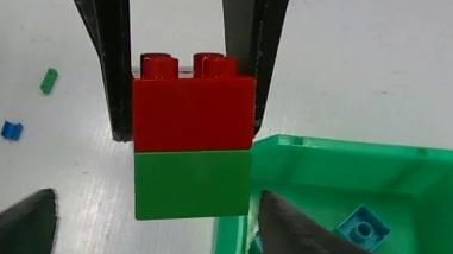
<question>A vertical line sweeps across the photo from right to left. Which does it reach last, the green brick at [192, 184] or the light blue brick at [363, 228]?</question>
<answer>The green brick</answer>
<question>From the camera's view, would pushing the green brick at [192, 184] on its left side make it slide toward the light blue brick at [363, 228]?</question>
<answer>Yes</answer>
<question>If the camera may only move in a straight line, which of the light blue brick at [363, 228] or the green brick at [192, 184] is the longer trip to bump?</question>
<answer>The light blue brick</answer>
